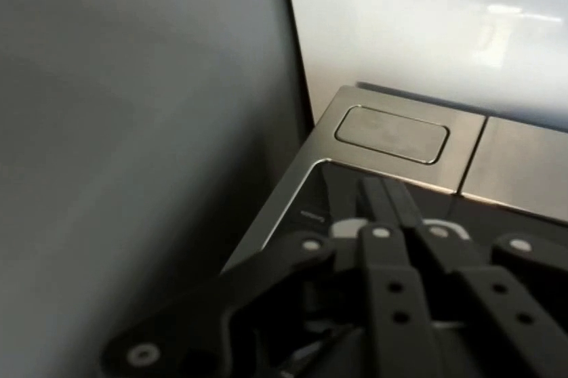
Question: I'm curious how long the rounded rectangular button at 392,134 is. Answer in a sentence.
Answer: It's 0.064 m long.

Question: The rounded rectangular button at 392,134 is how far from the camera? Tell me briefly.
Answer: Depth: 0.305 m.

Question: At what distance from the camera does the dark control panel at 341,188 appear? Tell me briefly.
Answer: About 0.286 m.

